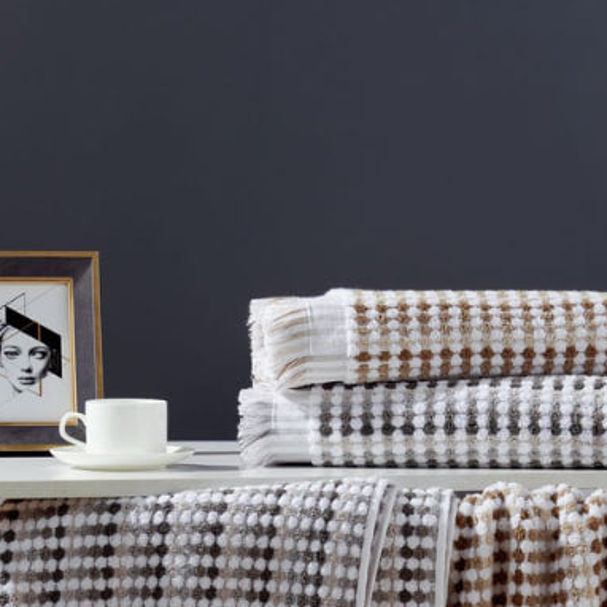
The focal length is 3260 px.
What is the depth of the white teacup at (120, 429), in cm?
301.5
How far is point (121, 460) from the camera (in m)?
3.01
